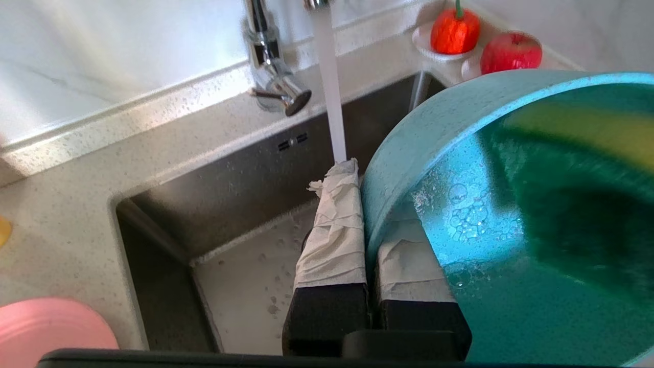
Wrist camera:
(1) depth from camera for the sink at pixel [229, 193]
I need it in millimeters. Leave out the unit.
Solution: 515
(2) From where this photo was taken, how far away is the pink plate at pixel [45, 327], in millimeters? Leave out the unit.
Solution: 311
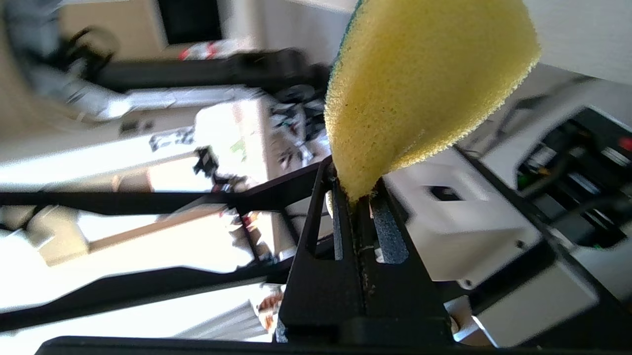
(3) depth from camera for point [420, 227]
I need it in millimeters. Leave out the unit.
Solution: 275
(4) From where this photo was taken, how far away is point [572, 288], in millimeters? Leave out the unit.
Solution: 372
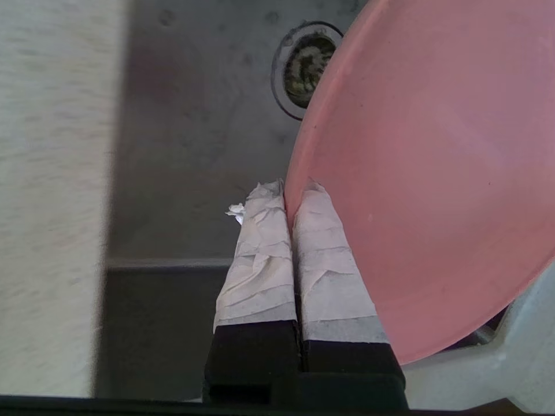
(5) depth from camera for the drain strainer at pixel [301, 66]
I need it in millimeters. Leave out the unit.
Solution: 475
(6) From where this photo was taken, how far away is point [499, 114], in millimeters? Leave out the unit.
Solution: 187
